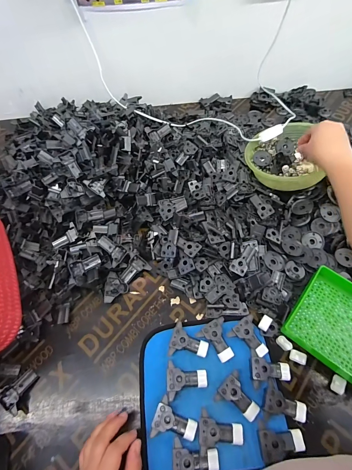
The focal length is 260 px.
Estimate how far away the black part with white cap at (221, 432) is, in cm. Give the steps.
Endpoints: (202, 409), (202, 456)
Real size ≈ 6.9 cm
Size in pixels = 456 − 409 = 47 px
Depth = focal length × real size / size in pixels = 260 × 6.9 / 47 = 38.2 cm
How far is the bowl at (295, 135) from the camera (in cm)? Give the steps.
Endpoints: (246, 145), (310, 129)
Real size ≈ 15.0 cm
Size in pixels = √((310 − 246)² + (145 − 129)²) = 66 px
Depth = focal length × real size / size in pixels = 260 × 15.0 / 66 = 59.1 cm
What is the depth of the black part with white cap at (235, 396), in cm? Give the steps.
Endpoints: (220, 384), (259, 412)
Real size ≈ 7.5 cm
Size in pixels = √((259 − 220)² + (412 − 384)²) = 48 px
Depth = focal length × real size / size in pixels = 260 × 7.5 / 48 = 40.6 cm
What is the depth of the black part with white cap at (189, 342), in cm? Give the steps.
Endpoints: (169, 343), (208, 343)
Real size ≈ 6.8 cm
Size in pixels = 208 − 169 = 39 px
Depth = focal length × real size / size in pixels = 260 × 6.8 / 39 = 45.3 cm
